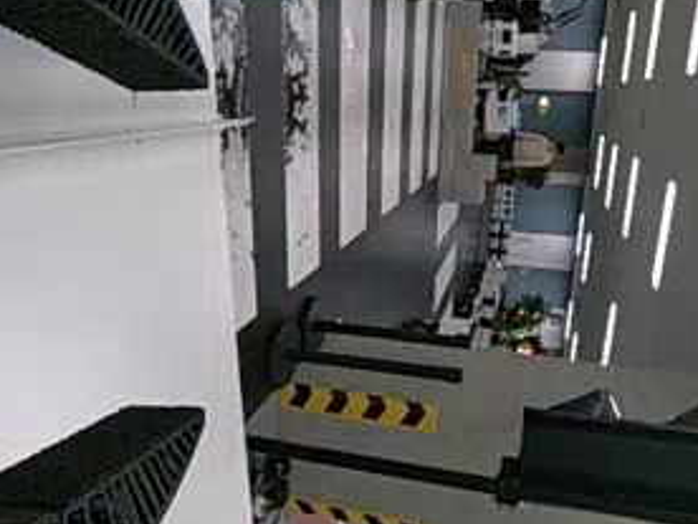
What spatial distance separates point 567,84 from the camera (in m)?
13.75

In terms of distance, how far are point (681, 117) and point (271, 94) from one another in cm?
520.6

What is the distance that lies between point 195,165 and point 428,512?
2.51m

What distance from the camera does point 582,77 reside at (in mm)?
13570

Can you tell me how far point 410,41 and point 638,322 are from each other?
4.64 meters

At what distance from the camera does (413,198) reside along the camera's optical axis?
5356 mm

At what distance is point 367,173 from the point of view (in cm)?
381.1

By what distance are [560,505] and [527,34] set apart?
901.9 centimetres

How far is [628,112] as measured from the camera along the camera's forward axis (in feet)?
28.87

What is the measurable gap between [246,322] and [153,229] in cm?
186.2

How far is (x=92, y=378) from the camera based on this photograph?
1.725ft

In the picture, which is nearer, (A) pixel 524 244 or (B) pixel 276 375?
(B) pixel 276 375

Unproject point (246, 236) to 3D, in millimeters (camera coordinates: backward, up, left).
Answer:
(-2321, 106, 413)

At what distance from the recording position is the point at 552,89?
45.628 ft

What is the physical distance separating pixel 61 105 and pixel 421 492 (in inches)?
102.37

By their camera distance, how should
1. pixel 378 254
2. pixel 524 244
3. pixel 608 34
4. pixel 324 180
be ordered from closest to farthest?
pixel 324 180
pixel 378 254
pixel 608 34
pixel 524 244

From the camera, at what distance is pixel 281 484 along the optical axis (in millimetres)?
2768

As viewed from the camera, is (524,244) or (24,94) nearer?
(24,94)

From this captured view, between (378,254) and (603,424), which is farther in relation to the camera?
(378,254)

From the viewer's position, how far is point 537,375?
2.91 meters

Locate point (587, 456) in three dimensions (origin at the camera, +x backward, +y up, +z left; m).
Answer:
(-1.653, -0.612, -0.748)

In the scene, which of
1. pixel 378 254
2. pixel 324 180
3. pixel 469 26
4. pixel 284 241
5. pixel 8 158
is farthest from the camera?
pixel 469 26

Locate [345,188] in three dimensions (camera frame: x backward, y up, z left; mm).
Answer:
(-3427, 458, 15)
